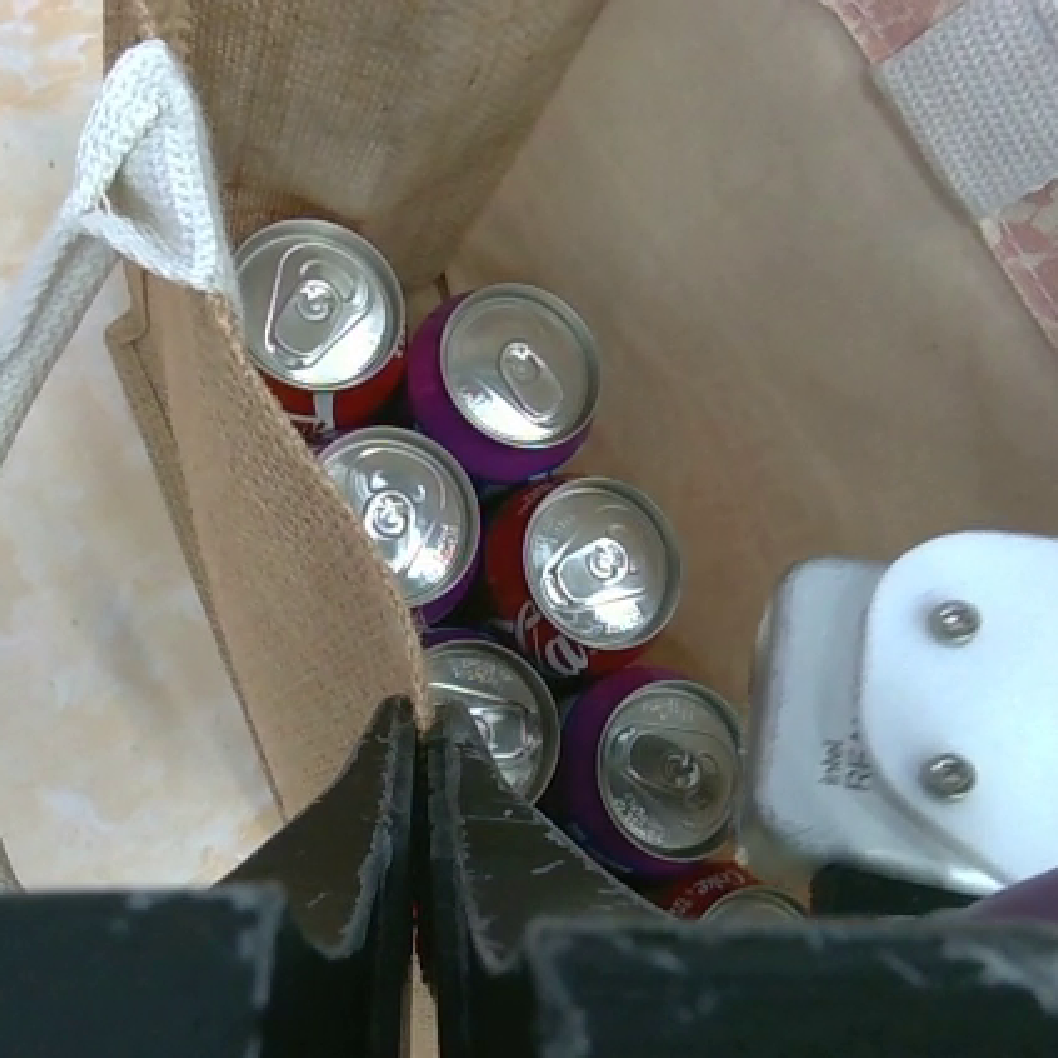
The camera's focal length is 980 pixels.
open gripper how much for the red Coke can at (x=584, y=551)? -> 62 mm
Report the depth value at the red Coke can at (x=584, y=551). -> 292 mm
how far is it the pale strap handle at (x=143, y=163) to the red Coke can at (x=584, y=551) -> 189 mm
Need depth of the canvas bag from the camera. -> 247 mm
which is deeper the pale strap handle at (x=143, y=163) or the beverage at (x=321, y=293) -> the beverage
